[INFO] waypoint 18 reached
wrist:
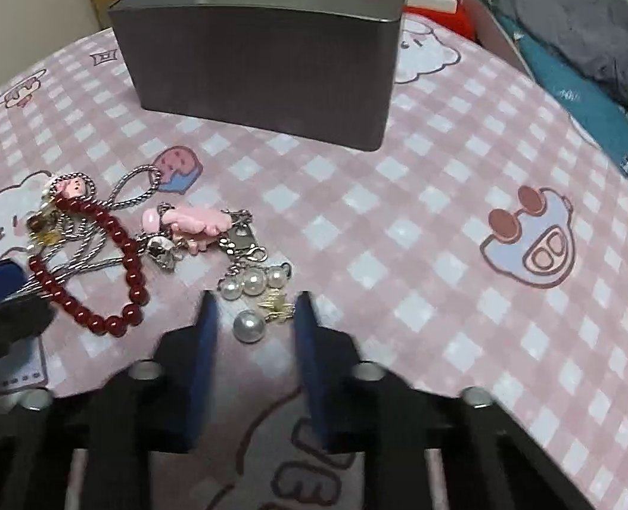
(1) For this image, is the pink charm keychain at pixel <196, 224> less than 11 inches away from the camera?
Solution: Yep.
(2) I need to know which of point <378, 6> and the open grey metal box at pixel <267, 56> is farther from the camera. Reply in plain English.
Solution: That's point <378, 6>.
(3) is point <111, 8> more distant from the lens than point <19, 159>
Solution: Nope.
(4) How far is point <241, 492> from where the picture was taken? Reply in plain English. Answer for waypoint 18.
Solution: I'd say 3.9 inches.
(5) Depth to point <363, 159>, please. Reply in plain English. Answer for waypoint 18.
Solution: The camera is 6.6 inches from point <363, 159>.
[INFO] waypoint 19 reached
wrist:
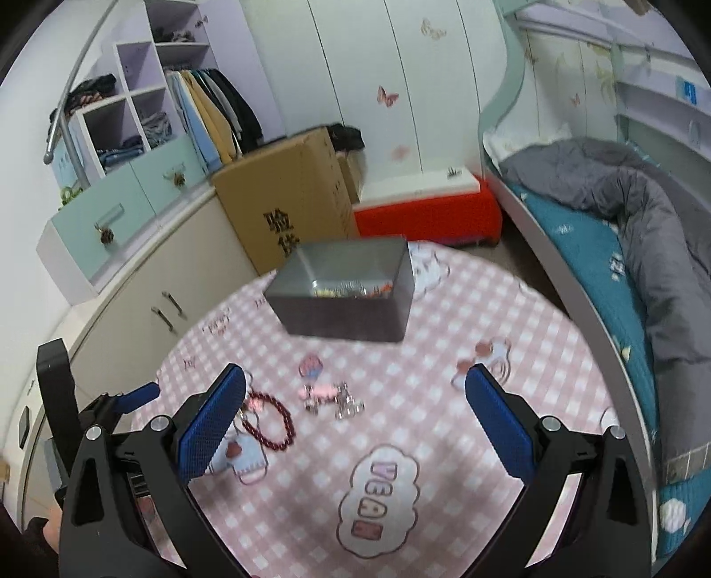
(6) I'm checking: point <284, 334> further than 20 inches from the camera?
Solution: Nope.
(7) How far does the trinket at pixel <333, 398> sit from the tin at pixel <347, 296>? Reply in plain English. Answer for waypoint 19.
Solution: My estimate is 3.8 inches.
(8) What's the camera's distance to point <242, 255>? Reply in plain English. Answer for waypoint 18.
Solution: 5.5 inches.
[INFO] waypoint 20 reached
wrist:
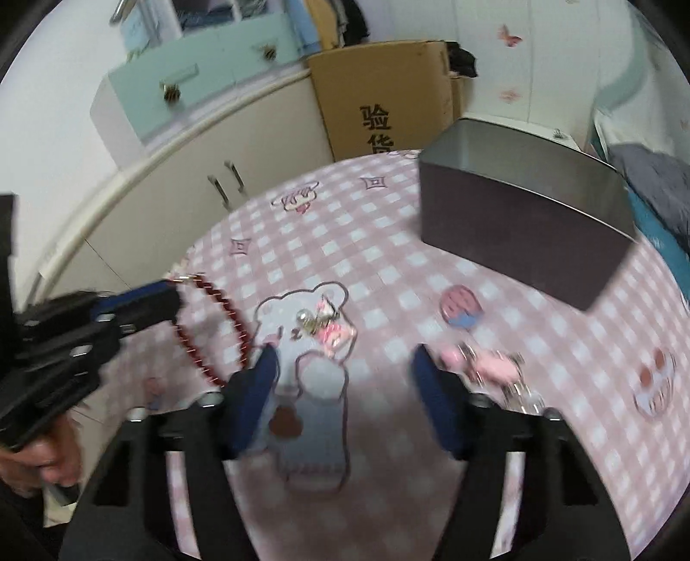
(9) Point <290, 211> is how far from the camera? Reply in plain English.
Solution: It's about 9.9 inches away.
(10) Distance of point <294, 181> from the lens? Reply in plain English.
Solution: Looks like 11.4 inches.
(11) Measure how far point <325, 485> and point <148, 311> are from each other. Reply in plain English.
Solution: Somewhere around 5.1 inches.
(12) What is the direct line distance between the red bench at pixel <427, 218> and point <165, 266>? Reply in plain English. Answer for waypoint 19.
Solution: They're about 46.7 inches apart.
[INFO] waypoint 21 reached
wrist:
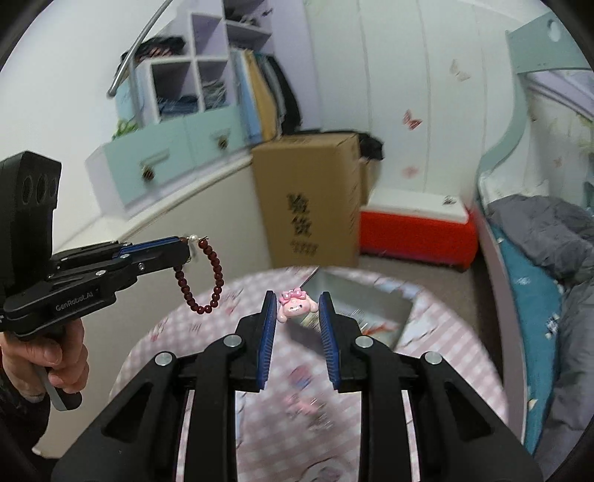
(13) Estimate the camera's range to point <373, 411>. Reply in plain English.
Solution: Estimated at 1.9 inches.
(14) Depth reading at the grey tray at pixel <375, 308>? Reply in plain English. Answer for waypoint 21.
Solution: Its depth is about 11.7 inches.
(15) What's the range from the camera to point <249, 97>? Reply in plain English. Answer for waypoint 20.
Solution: It's roughly 24.1 inches from the lens.
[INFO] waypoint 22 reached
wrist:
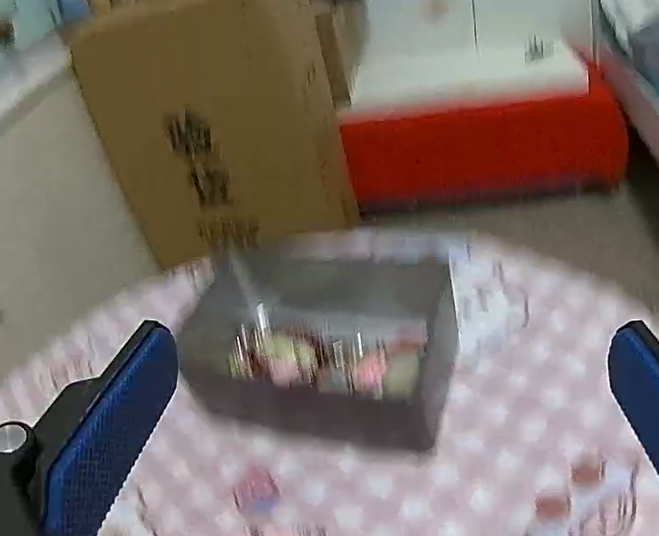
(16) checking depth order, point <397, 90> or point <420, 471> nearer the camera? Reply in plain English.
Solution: That's point <420, 471>.
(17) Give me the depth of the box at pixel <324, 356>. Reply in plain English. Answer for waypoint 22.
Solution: About 13.5 inches from the camera.
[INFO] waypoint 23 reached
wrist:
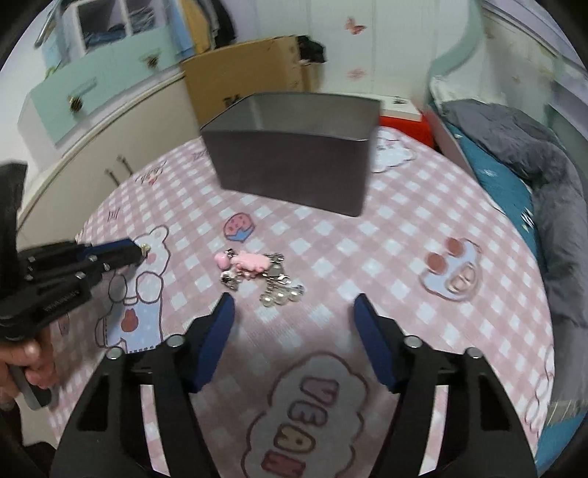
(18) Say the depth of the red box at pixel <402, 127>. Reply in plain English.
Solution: Somewhere near 41.2 inches.
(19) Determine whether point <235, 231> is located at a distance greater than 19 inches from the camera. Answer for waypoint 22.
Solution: Yep.
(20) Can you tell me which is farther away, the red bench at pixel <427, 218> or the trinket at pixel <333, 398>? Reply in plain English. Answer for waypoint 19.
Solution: The red bench is more distant.
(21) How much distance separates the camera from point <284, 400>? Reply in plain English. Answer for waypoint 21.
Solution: The camera is 9.0 inches from point <284, 400>.
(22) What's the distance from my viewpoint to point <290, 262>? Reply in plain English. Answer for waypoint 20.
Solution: 8.1 inches from the camera.
